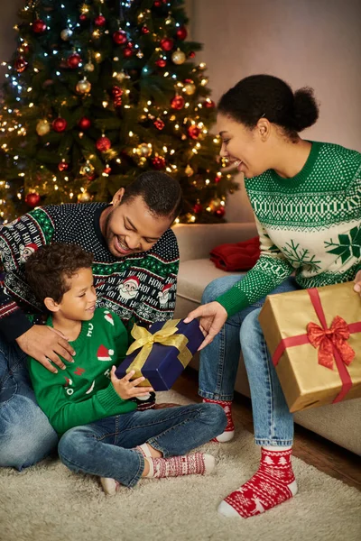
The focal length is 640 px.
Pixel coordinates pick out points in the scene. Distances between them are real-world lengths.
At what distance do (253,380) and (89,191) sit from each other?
2.27m

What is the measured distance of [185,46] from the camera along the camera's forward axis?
4.07m

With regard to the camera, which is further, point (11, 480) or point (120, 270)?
point (120, 270)

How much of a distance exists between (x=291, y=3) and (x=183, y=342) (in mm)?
3118

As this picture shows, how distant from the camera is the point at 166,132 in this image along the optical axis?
4.16 meters

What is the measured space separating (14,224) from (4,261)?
14 cm

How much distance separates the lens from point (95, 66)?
12.4 ft

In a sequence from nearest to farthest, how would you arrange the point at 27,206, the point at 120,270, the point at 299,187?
the point at 299,187 → the point at 120,270 → the point at 27,206

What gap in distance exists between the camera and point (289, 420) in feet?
5.92

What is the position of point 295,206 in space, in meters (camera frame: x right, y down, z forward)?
(0.34, -0.19, 1.90)

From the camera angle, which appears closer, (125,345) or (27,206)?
(125,345)

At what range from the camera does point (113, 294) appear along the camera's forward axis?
7.34 ft

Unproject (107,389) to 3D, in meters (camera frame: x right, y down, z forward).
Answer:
(-0.22, 0.36, 1.91)

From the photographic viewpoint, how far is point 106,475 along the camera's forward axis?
5.94 feet

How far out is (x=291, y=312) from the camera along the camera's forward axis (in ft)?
5.48

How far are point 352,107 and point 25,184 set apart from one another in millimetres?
2124

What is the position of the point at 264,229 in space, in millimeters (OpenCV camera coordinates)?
(276, -134, 2082)

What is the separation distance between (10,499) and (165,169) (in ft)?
8.63

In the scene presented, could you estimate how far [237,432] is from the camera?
2.28 metres

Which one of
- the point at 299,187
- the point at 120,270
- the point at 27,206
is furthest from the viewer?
the point at 27,206

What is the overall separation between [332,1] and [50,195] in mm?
2146

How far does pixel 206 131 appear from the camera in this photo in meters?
4.15

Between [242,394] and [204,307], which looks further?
[242,394]
